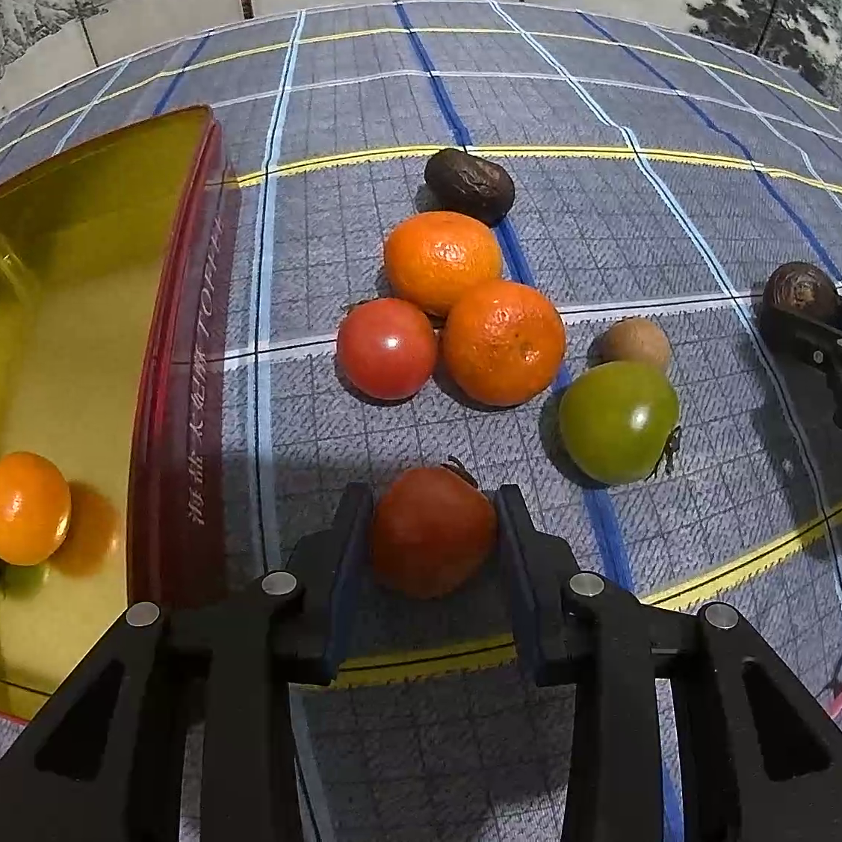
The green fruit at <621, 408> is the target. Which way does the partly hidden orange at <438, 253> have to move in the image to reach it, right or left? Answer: Right
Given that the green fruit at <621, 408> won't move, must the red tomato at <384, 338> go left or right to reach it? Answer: Right
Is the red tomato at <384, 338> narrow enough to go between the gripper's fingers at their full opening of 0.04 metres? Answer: Yes
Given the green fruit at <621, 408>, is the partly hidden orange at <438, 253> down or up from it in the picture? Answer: Up
